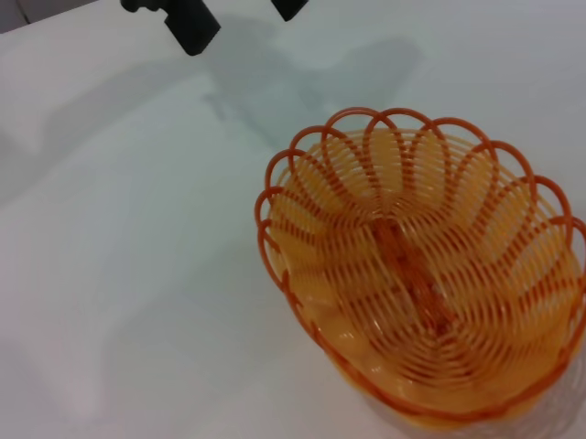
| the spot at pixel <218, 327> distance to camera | 30.2 cm |
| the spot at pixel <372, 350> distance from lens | 25.6 cm |
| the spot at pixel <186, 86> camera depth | 47.6 cm |
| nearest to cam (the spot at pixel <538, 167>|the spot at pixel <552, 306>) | the spot at pixel <552, 306> |
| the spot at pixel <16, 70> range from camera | 53.7 cm |
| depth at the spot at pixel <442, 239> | 29.1 cm |
